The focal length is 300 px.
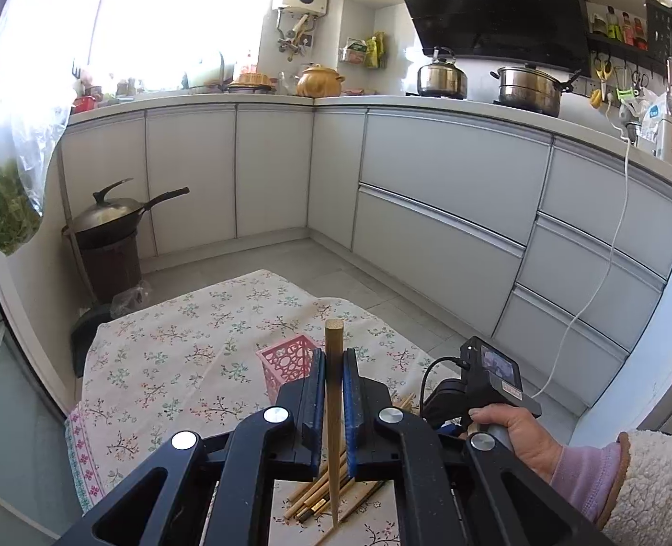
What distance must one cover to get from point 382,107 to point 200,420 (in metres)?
1.107

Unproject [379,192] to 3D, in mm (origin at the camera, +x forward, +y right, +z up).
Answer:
(1117, 167, 316)

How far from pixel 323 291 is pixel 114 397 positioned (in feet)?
2.998

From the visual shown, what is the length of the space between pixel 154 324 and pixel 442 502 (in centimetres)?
59.8

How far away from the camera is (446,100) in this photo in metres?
0.749

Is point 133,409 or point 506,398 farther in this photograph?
point 133,409

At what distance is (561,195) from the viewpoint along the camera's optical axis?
573 millimetres

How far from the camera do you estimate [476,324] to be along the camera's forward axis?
889 millimetres

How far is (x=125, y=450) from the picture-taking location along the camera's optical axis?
0.272 m

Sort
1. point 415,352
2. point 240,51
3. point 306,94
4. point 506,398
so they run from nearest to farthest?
1. point 506,398
2. point 415,352
3. point 306,94
4. point 240,51

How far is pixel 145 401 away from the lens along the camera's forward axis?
0.356m

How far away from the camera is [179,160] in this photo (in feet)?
3.428

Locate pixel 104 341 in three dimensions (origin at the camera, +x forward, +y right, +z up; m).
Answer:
(0.445, -0.464, -0.130)

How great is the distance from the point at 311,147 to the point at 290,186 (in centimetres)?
22.5

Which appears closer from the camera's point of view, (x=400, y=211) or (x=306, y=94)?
(x=400, y=211)

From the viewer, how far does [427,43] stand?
1.132 meters

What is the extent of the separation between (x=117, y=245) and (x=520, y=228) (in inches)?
49.12

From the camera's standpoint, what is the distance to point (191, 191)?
1139 millimetres

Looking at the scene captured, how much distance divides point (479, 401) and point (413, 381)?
0.764ft

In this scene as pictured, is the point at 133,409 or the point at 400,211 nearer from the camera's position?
the point at 133,409

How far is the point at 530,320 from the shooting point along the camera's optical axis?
2.353 feet

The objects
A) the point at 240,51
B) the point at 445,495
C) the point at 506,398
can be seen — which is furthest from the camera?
the point at 240,51

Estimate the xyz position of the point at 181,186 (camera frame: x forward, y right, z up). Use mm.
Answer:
(1102, -656, 377)
